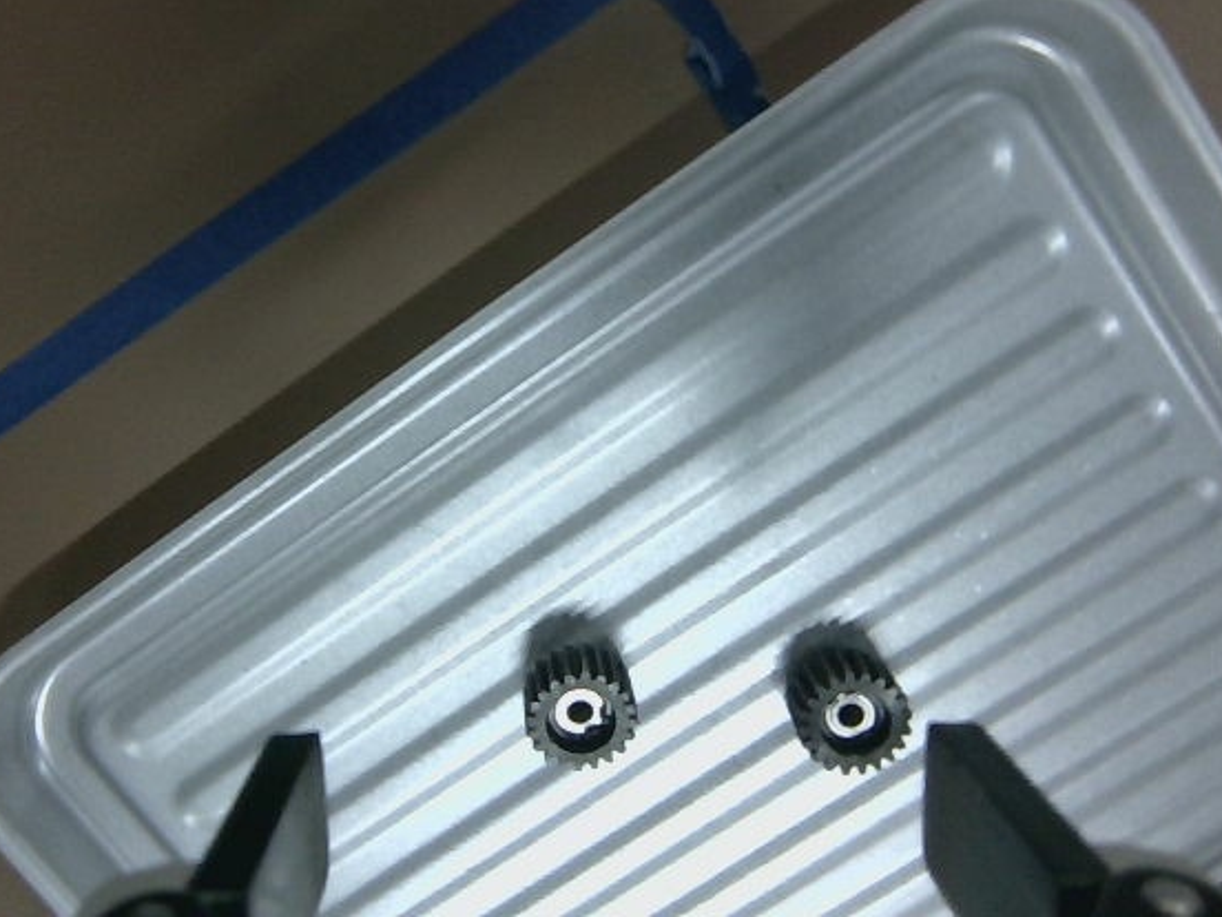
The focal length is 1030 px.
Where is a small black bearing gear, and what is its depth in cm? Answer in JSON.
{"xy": [851, 712], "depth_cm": 19.9}
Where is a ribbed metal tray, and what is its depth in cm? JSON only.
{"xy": [899, 373], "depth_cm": 19.3}
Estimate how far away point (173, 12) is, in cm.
18.5
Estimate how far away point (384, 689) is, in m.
0.206
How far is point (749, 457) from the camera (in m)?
0.196
